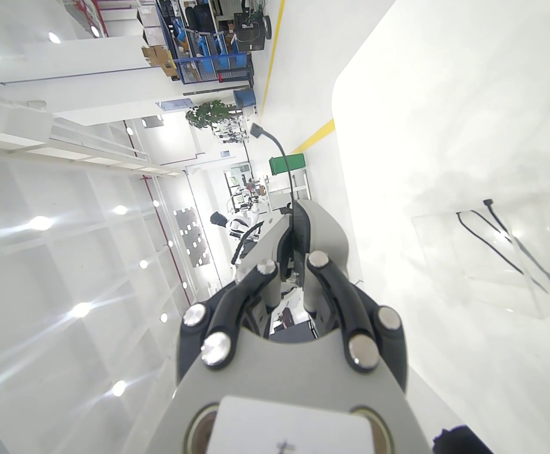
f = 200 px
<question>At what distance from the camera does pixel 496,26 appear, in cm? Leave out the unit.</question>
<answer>12.7</answer>
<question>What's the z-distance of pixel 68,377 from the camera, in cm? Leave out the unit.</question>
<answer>361.3</answer>
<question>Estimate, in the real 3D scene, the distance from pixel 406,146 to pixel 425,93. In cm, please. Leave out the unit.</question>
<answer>6.3</answer>
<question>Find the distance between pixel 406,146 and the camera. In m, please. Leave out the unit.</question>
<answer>0.243</answer>
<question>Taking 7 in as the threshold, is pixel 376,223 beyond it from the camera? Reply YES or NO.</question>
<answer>YES.</answer>
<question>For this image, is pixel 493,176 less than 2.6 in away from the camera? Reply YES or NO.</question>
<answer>NO.</answer>
